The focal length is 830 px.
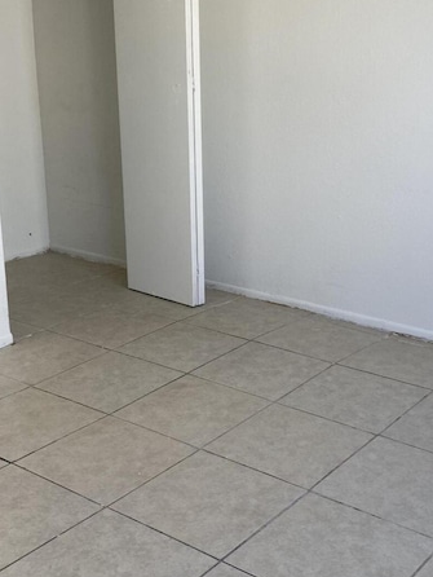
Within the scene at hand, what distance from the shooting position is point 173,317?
3.80m

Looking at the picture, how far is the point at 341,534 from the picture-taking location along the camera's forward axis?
216 cm

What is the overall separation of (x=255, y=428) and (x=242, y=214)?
1503 mm

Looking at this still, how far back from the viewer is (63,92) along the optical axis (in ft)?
15.2

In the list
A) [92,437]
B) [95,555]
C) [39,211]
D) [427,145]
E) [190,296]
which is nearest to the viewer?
[95,555]

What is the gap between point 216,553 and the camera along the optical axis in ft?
6.89

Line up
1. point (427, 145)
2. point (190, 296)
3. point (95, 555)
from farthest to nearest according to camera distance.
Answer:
1. point (190, 296)
2. point (427, 145)
3. point (95, 555)

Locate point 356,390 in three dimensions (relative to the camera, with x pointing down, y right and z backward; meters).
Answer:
(0.37, 0.51, -3.00)

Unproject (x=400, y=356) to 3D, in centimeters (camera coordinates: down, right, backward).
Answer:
(27, 73, -331)

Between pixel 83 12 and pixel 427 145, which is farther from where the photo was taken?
pixel 83 12

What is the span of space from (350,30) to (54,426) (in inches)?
77.0

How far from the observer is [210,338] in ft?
11.6

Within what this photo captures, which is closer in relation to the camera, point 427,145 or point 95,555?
point 95,555

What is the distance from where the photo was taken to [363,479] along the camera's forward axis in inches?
95.3

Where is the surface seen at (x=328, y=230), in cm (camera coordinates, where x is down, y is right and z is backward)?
(-26, 50, -369)

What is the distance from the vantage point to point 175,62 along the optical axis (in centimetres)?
362

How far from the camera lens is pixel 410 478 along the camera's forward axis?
2.42 metres

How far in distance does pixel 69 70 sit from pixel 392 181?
2047 mm

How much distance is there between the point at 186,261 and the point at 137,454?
4.66 ft

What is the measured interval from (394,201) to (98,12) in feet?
6.35

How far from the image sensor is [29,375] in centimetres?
320

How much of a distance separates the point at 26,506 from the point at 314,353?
141cm

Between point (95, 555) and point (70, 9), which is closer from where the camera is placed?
point (95, 555)
